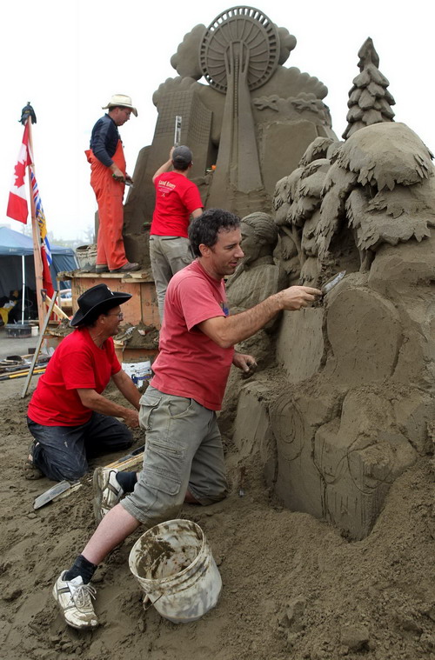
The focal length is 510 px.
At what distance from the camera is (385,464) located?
1.84 metres

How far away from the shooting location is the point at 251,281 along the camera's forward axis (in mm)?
3451

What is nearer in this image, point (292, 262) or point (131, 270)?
point (292, 262)

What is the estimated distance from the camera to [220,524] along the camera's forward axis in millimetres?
2295

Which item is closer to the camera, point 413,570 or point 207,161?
point 413,570

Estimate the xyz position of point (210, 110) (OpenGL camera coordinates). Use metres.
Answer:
(-0.09, 2.95, -6.88)

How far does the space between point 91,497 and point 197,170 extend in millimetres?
5062

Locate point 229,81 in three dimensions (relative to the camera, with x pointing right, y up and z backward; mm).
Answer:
(154, 3255, -6688)

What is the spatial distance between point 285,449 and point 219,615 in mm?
794

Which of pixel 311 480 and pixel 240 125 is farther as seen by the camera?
pixel 240 125

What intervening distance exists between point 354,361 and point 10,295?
11652 mm

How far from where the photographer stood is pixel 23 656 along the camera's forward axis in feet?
6.01

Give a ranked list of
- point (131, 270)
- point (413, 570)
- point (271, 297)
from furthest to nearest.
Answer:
point (131, 270) → point (271, 297) → point (413, 570)

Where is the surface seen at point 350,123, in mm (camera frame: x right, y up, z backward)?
(1190, 1850, -4586)

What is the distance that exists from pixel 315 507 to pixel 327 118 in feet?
18.8

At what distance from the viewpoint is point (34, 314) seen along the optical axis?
12.1 m

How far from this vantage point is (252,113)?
6.69m

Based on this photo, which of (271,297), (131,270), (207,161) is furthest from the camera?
(207,161)

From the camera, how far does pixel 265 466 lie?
254 cm

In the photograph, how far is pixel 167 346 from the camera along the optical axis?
2219mm

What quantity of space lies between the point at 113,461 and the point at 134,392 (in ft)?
1.70

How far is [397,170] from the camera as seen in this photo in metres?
2.04

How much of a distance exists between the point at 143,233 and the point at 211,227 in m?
4.40
